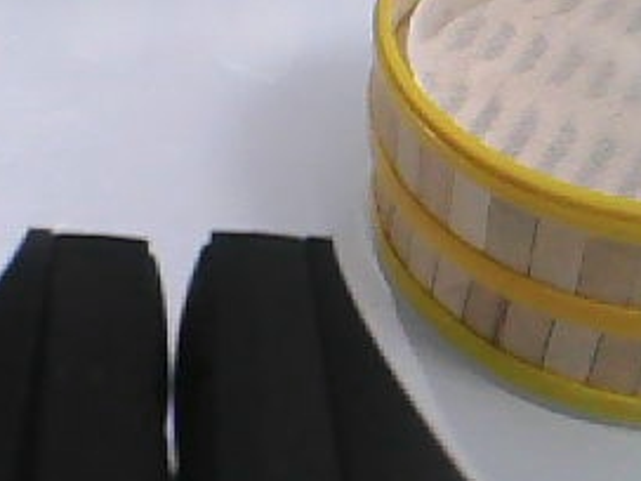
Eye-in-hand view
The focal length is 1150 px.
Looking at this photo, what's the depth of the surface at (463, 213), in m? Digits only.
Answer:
0.462
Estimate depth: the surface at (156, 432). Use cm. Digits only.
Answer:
8.8
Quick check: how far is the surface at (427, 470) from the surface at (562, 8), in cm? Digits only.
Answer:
48.4
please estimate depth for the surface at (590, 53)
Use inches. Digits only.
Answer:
20.6
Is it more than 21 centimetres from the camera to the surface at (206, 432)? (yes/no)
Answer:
No.
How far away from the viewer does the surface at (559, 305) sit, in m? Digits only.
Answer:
0.466
